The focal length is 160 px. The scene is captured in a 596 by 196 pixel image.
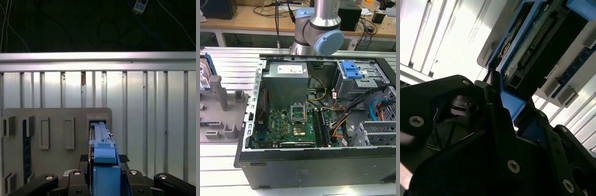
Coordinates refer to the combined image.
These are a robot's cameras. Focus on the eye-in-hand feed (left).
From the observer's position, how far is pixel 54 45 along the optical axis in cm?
114.7

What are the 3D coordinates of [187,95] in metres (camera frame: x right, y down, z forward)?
(0.175, -0.006, 0.322)

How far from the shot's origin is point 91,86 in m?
0.315

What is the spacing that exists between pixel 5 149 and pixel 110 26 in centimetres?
107.8

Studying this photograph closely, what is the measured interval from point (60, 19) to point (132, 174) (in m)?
1.233

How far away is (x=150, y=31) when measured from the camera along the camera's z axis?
1162 millimetres

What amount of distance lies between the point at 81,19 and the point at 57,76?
0.979 meters

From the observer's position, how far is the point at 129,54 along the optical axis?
0.317 meters

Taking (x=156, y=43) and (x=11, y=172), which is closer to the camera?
(x=11, y=172)

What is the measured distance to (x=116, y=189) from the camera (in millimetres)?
118

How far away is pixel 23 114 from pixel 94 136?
183mm

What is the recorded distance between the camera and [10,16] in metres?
1.138

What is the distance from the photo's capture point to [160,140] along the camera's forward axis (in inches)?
12.60

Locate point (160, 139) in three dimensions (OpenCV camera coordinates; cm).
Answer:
(12.3, 8.0, 32.0)

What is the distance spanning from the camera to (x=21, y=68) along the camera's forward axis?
310 mm

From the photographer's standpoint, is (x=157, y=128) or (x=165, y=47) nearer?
(x=157, y=128)

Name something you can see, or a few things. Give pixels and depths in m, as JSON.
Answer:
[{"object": "grey plastic holder", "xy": [56, 123], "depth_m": 0.303}, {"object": "ribbed metal counter", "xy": [167, 123], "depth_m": 0.323}]
